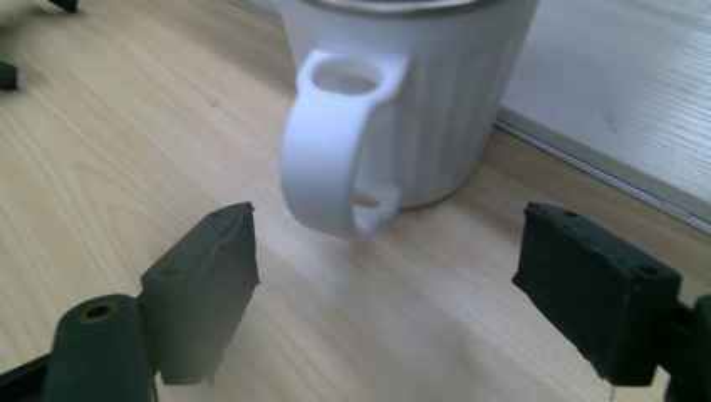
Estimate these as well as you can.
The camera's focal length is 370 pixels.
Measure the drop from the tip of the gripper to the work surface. 5.2 centimeters
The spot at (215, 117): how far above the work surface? 0.0 centimeters
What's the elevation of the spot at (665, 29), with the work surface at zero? 1.5 centimeters
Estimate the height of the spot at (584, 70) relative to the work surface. 1.6 centimeters
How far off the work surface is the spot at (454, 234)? 0.0 centimeters
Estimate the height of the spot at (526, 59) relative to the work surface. 1.6 centimeters
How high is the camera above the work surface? 15.0 centimeters
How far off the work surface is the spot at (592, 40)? 1.6 centimeters
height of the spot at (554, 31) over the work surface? 1.6 centimeters
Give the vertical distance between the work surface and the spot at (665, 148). 1.5 centimeters
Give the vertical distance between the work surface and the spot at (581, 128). 1.6 centimeters
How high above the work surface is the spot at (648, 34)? 1.5 centimeters
